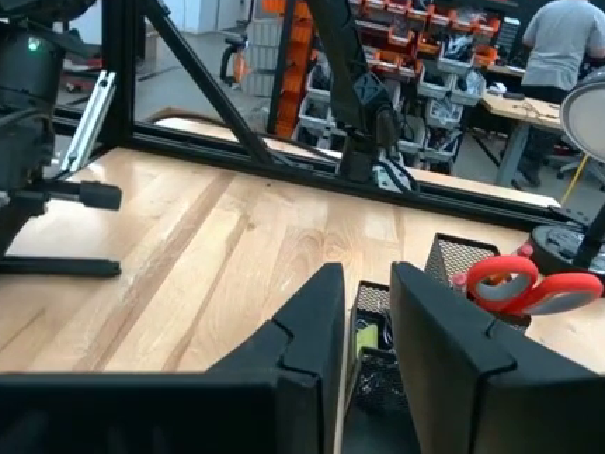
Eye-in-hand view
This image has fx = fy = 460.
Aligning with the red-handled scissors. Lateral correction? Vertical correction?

0.104 metres to the right / 0.089 metres down.

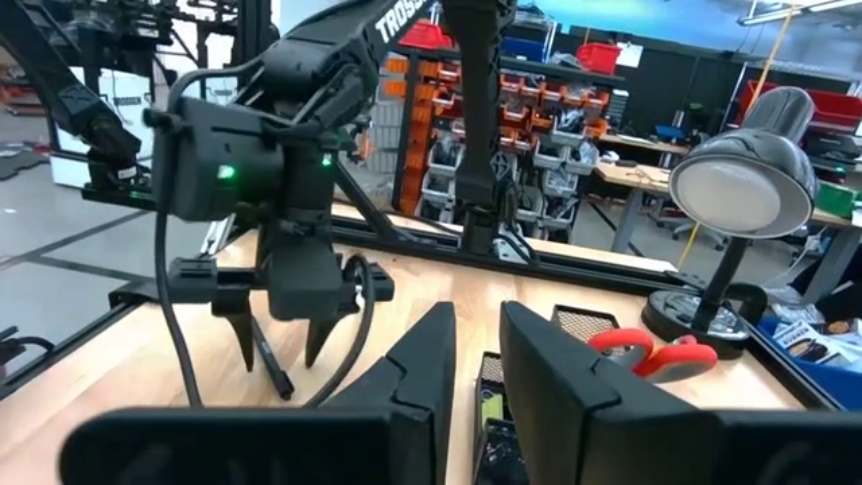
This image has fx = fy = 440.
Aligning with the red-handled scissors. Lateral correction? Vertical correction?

0.123 metres to the right / 0.083 metres down.

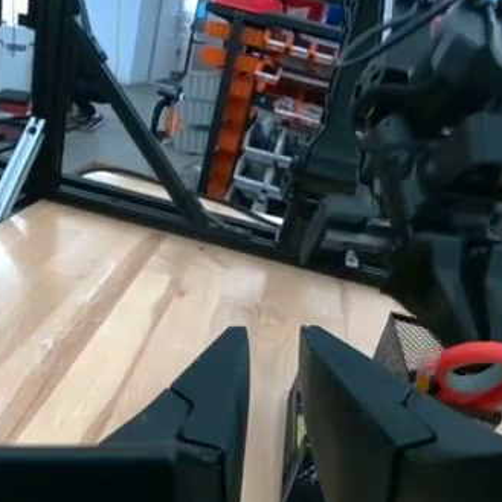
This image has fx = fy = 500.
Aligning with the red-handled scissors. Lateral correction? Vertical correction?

0.120 metres to the right / 0.085 metres down.

